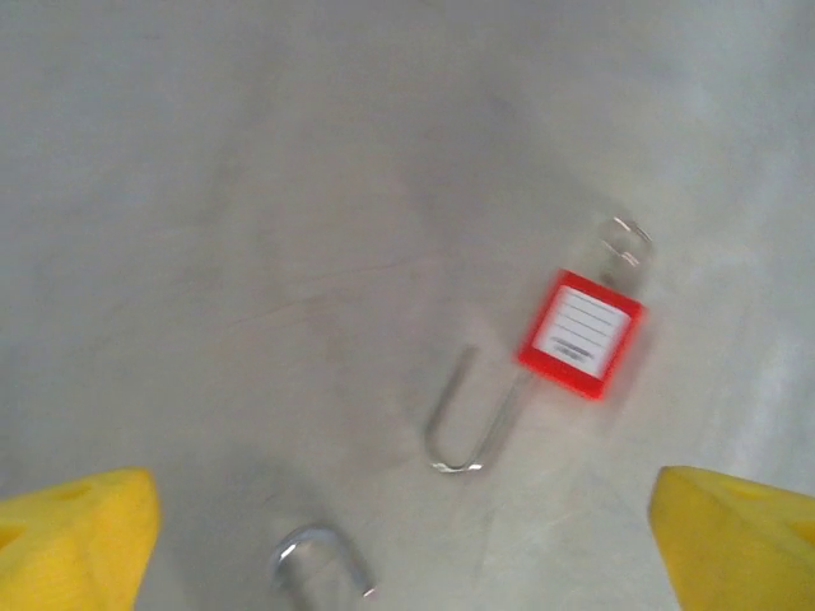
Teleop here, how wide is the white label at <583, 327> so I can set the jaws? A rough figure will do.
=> approx. 3 centimeters
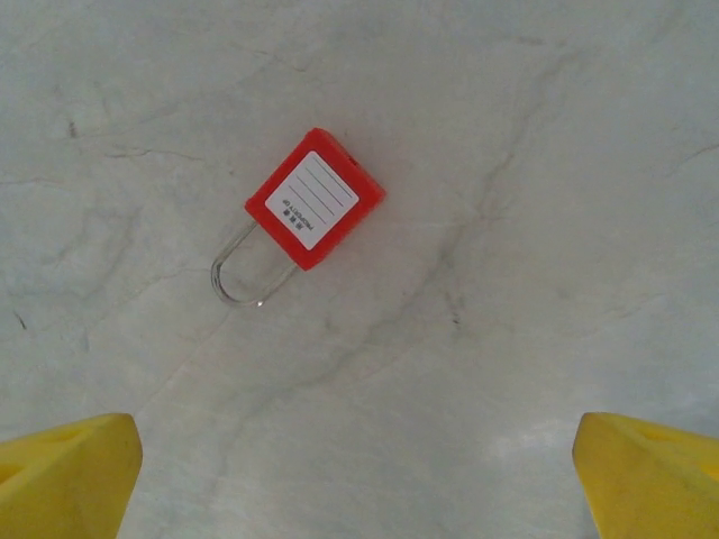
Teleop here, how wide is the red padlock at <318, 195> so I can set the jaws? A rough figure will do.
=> approx. 4 centimeters
